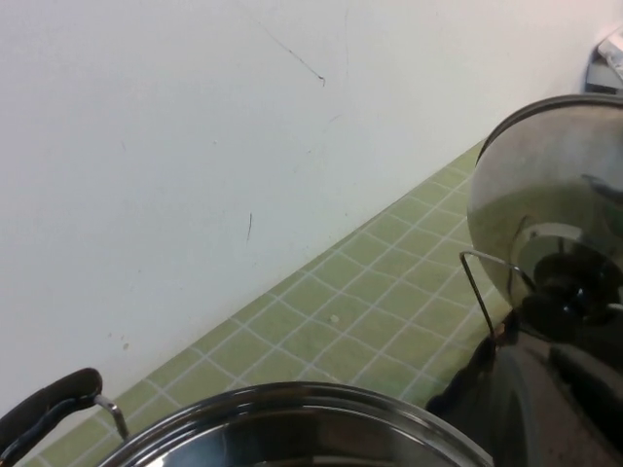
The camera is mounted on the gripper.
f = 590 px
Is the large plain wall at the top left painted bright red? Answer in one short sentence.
No, the wall is white.
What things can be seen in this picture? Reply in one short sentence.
There is a shiny metal pot with a black handle, a clear glass lid with a metal rim, a bent metal wire, green tiles and a white wall.
What's the distance to the point at (545, 186) from the camera position? [cm]
39.6
As seen in the photo, which lies farther from the camera: the point at (219, 367) or the point at (532, 189)?
point at (219, 367)
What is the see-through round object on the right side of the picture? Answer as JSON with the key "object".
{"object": "glass lid"}
